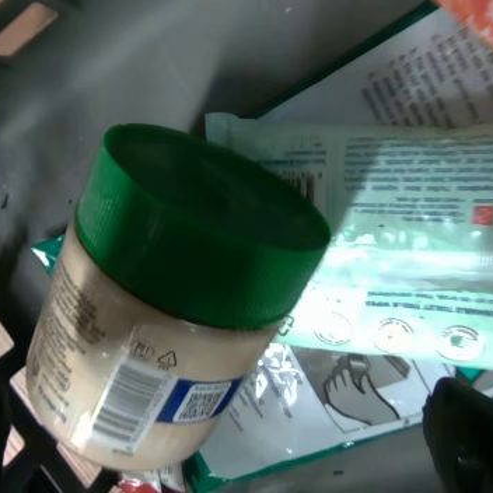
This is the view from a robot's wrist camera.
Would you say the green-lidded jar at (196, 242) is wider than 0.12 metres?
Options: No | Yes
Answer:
No
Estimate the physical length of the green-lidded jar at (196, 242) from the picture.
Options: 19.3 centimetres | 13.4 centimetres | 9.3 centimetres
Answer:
9.3 centimetres
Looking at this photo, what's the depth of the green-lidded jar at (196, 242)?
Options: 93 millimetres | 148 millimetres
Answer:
93 millimetres
